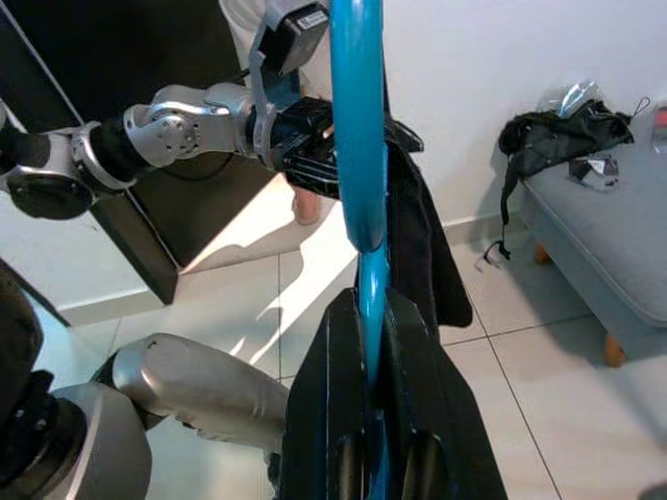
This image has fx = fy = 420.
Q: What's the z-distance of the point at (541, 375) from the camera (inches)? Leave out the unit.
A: 40
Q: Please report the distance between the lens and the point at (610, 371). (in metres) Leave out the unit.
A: 0.98
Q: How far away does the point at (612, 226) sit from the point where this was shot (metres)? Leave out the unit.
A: 0.84
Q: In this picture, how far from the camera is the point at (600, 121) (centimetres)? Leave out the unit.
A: 96
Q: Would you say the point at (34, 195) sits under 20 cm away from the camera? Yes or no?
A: no
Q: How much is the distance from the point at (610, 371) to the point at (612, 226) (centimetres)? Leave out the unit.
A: 37
